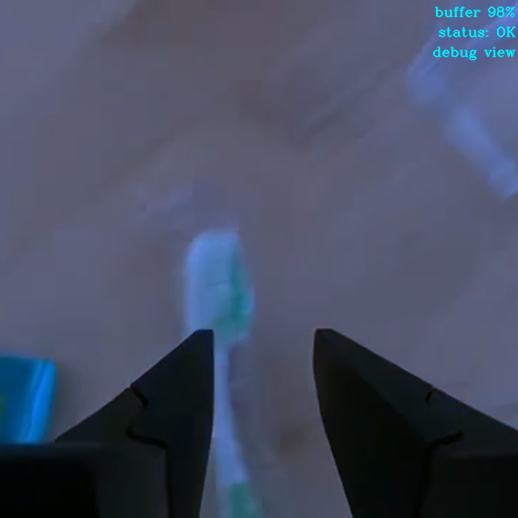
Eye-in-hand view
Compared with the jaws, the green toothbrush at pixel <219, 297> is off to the left.
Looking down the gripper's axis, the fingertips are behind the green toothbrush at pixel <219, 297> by 0.8 in.
